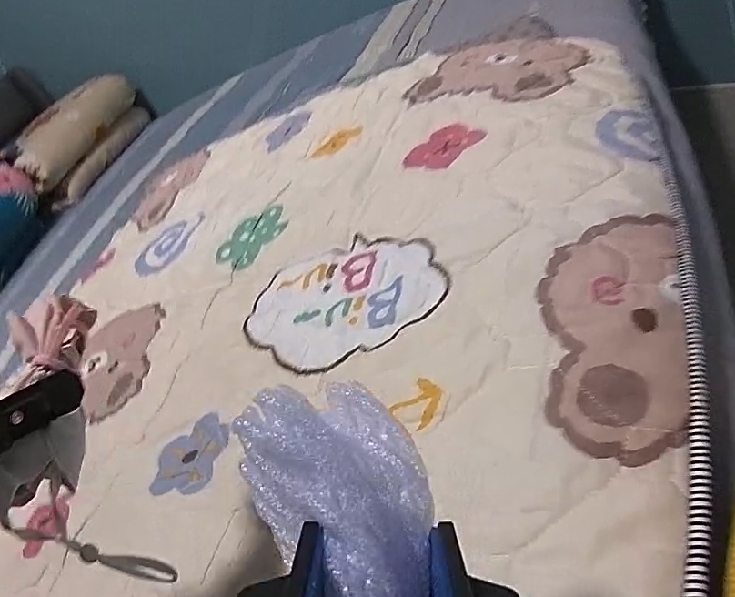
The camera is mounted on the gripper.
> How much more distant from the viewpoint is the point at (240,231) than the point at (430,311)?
254 mm
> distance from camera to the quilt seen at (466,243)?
409 mm
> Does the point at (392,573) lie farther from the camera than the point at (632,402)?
no
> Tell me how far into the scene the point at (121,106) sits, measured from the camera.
1950 mm
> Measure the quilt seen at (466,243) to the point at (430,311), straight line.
68 mm
